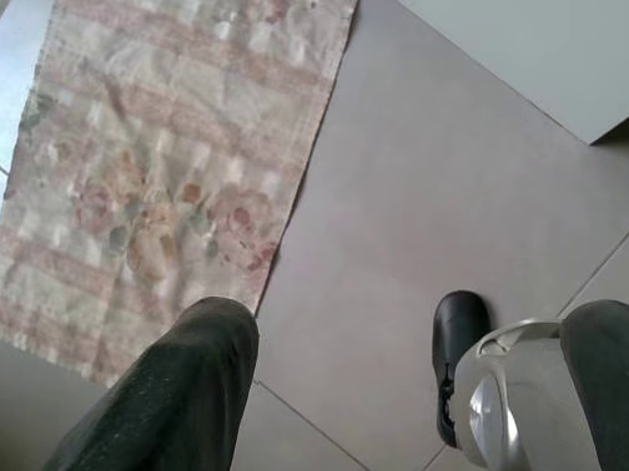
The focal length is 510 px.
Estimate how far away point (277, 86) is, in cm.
62.5
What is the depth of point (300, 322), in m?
0.66
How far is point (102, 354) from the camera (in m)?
0.69
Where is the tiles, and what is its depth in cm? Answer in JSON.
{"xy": [391, 188], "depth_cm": 62.7}
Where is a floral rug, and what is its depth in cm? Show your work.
Pixel: (167, 162)
Endpoints: (18, 133), (290, 209)
Apparent size = sqrt((290 - 18)^2 + (209 - 133)^2) = 282 px
True size ≈ 38.2 cm
Distance from the camera = focal length * true size / apparent size = 510 * 38.2 / 282 = 69.1 cm
